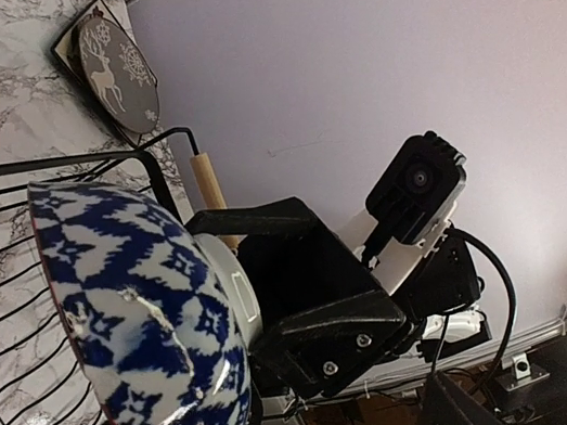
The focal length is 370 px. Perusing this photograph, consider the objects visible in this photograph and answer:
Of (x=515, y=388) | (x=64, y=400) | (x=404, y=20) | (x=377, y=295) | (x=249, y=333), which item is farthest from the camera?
(x=515, y=388)

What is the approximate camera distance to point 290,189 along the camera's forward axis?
2.311 feet

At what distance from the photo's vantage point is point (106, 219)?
0.08 meters

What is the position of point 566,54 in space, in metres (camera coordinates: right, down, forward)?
(0.577, -0.322, 0.543)

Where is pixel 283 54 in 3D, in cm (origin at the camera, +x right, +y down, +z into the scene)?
(-0.1, -29.9, 65.2)

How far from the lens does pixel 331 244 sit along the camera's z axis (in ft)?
0.64

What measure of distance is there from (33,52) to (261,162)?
17.81 inches

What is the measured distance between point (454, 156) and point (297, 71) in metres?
0.55

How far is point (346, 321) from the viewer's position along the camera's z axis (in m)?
0.14

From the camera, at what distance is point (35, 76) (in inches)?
14.57

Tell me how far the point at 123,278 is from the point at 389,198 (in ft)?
0.47

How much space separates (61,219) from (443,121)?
2.219 feet

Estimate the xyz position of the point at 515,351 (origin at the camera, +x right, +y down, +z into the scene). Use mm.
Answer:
(537, 328, 692)

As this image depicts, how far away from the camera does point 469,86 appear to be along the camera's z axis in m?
0.60

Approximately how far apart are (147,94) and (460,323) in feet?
1.99

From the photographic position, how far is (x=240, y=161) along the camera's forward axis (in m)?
0.71

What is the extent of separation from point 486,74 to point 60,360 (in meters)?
0.79

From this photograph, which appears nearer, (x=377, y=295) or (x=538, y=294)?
(x=377, y=295)

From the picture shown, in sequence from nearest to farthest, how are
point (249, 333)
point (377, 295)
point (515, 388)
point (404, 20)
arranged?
point (249, 333) < point (377, 295) < point (404, 20) < point (515, 388)

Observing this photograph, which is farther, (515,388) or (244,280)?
(515,388)

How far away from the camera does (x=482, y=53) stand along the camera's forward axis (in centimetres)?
58.3

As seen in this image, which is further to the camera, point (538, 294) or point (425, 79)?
point (538, 294)

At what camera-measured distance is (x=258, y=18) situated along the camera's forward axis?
0.64m
